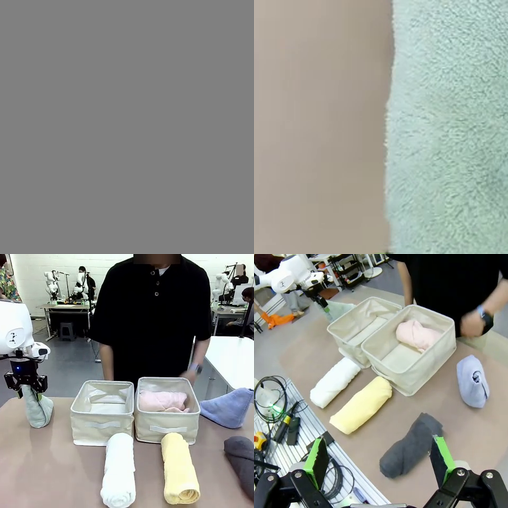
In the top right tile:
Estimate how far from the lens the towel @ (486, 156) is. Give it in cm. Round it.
13
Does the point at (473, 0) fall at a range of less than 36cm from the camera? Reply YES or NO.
YES
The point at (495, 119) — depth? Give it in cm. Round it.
14
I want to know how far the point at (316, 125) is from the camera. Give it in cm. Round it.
30
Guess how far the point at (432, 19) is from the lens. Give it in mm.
157
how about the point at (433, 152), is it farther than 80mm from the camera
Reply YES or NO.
YES
